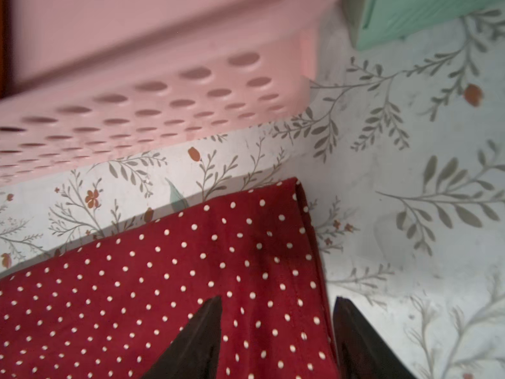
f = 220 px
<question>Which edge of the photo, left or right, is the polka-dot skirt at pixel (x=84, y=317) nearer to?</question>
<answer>left</answer>
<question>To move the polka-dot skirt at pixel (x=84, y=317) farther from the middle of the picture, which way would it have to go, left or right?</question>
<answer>left</answer>
